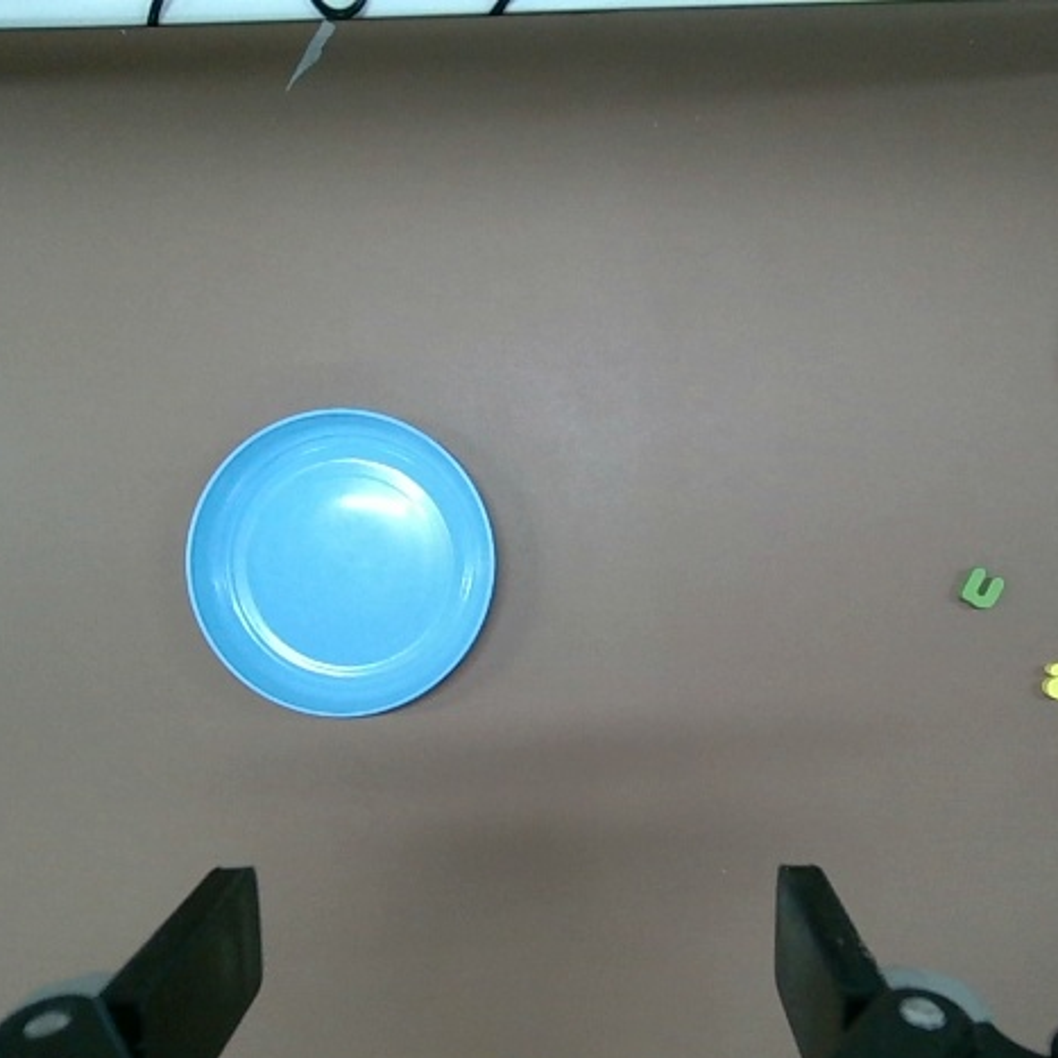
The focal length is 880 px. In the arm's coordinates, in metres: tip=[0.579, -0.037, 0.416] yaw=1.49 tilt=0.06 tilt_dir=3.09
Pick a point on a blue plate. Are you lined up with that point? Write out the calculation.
Blue plate: pixel (338, 544)
Spot straight below the gripper: (563, 627)
Error right in the picture ≈ -0.146 m
Error up in the picture ≈ 0.058 m
Picture right, in the arm's axes = (cos(yaw), sin(yaw)) = (cos(1.49), sin(1.49)) = (0.081, 0.997)
Picture up, in the arm's axes = (-sin(yaw), cos(yaw)) = (-0.997, 0.081)
Move = error right * picture right + error up * picture up = -0.146 * (0.081, 0.997) + 0.058 * (-0.997, 0.081) = (-0.070, -0.141) m
Goal = tip + move = (0.579, -0.037) + (-0.070, -0.141) = (0.509, -0.178) m
Length of the move = sqrt((-0.070)^2 + (-0.141)^2) = 0.157 m
Lined up (within 0.02 m)? 0.157 >= 0.02, so no
